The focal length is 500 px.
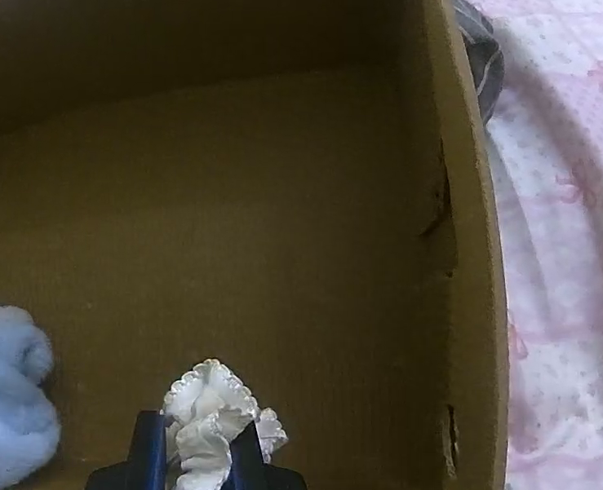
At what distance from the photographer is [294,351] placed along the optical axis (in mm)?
198

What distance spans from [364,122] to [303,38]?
0.044 meters

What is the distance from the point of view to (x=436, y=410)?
6.73 inches

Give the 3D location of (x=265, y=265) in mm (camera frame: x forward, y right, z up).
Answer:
(207, -15, -8)

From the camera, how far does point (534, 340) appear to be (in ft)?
0.664

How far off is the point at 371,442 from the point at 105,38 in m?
0.186

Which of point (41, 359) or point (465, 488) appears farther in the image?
point (41, 359)

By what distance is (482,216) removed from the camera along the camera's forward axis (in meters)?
0.105

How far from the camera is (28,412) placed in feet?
0.552

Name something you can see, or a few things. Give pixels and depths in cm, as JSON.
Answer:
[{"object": "white ruffled scrunchie", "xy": [209, 440], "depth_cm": 10.3}, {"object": "dark cloth", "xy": [484, 61], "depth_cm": 22.2}]

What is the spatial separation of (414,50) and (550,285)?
0.407ft

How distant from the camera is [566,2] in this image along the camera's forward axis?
0.288 metres

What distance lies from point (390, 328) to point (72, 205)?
15.7 cm

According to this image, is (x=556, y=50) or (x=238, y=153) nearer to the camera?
(x=238, y=153)

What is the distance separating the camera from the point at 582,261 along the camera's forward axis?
21.5 centimetres

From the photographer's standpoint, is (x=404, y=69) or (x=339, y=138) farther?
(x=339, y=138)

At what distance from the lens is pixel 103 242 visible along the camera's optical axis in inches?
8.60

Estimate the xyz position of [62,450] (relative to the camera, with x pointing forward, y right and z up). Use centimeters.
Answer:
(19.3, -10.5, -9.2)
